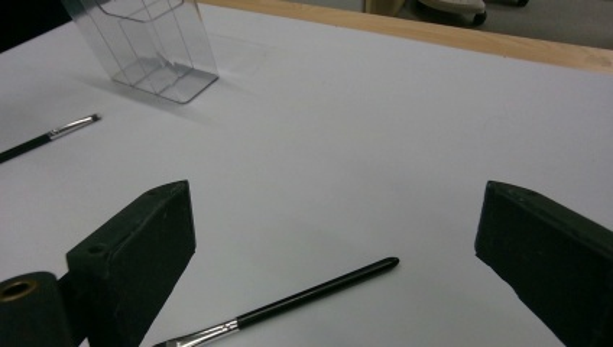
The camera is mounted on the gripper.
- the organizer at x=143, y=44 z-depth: 28 centimeters
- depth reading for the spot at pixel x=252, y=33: 41 centimeters
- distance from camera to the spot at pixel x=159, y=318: 18 centimeters
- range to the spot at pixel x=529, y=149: 25 centimeters
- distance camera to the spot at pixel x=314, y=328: 17 centimeters
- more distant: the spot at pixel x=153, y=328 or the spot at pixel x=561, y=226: the spot at pixel x=153, y=328
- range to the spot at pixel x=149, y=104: 33 centimeters
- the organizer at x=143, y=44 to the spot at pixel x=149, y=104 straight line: 7 centimeters
